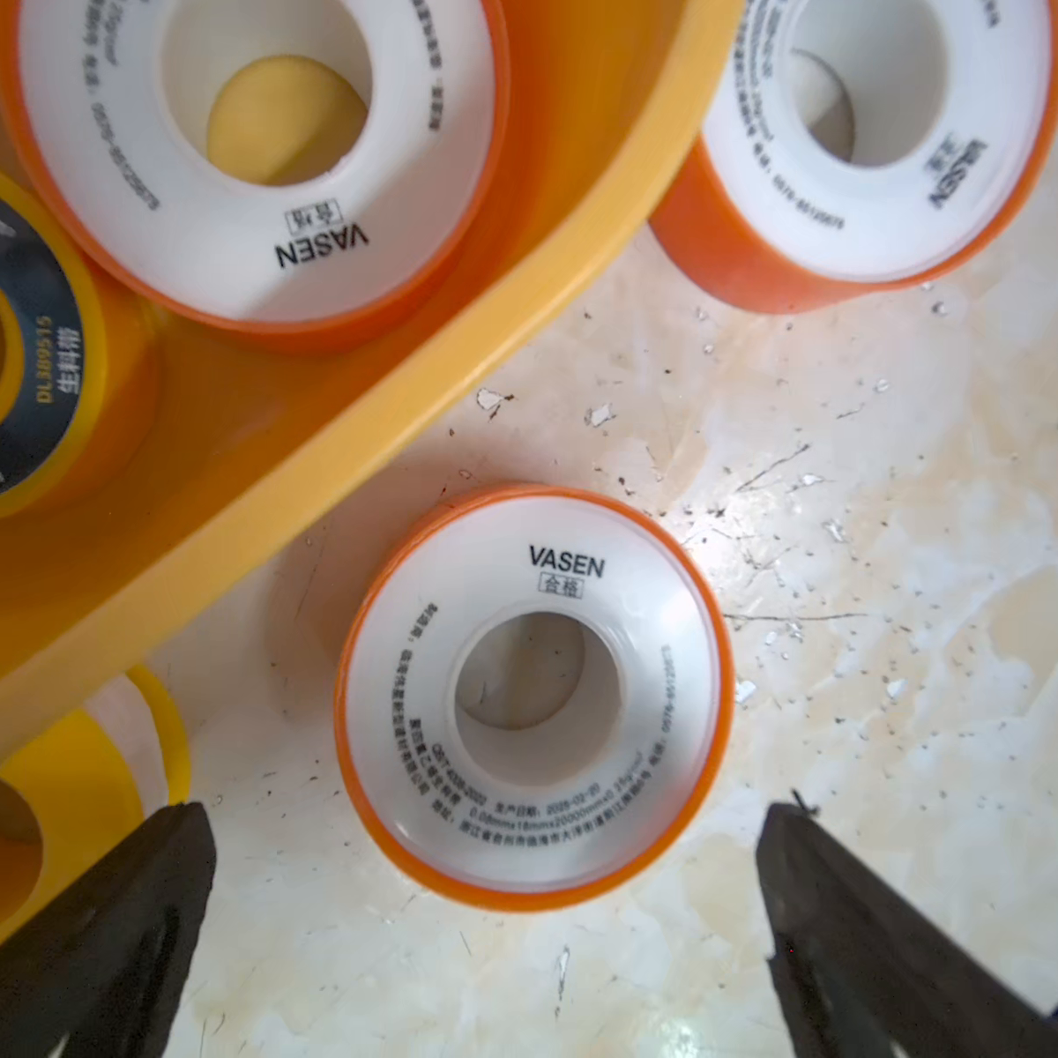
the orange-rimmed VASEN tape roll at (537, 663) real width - 7.0 cm.
